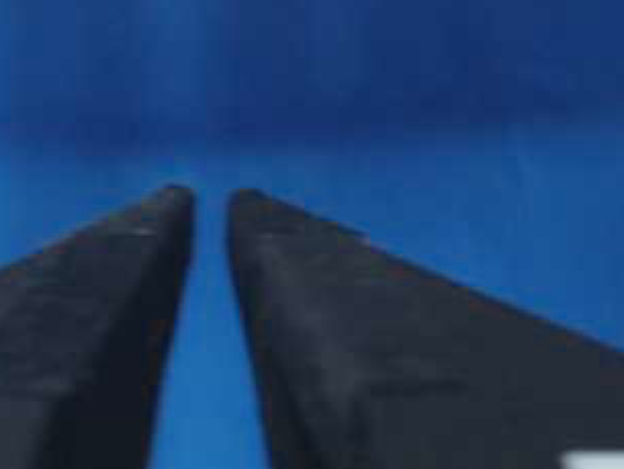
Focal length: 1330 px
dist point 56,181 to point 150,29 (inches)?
Roughly 1.8 in.

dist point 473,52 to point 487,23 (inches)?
Roughly 0.3 in.

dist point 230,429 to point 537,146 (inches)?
Roughly 4.1 in.

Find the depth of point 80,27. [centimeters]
32.7 cm.

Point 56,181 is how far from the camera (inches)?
12.7 in.

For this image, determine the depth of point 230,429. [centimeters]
Maybe 32.3 cm.

